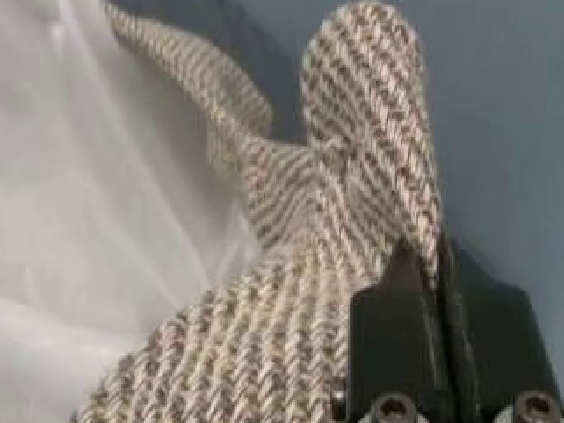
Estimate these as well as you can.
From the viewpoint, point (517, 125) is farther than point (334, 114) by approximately 36.0 centimetres.
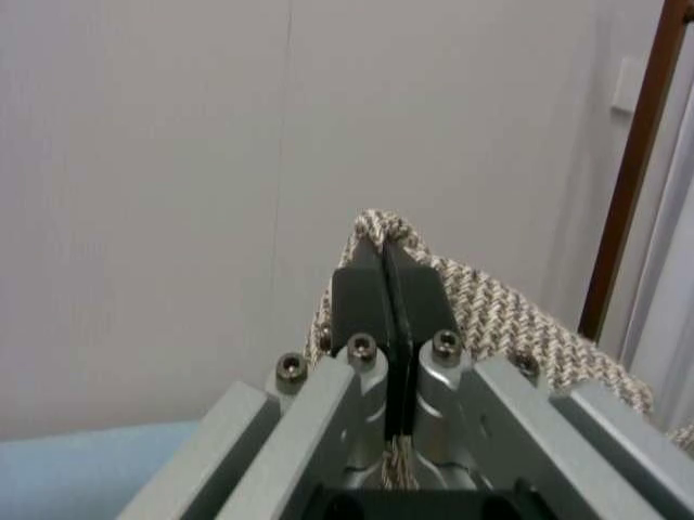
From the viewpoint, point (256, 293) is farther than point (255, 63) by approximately 9.3 centimetres.
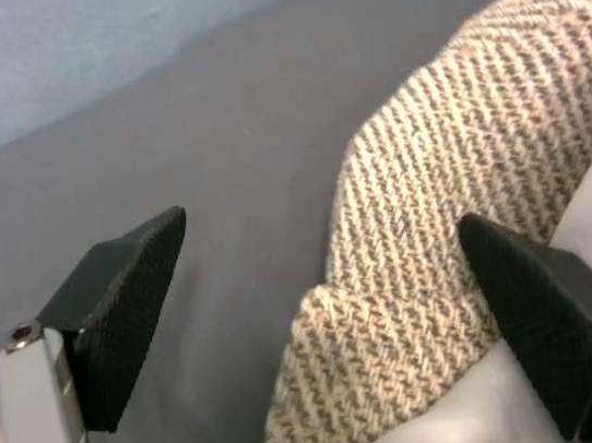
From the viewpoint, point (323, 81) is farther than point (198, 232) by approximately 5.8 centimetres.
